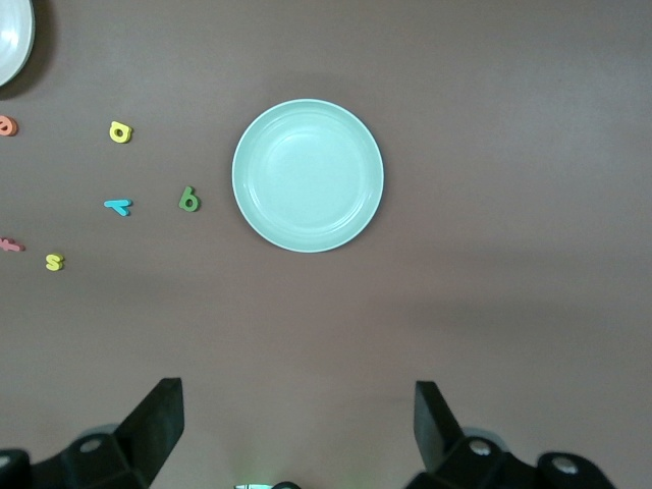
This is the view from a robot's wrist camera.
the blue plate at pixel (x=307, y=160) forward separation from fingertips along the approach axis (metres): 0.38
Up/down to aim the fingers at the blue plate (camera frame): up
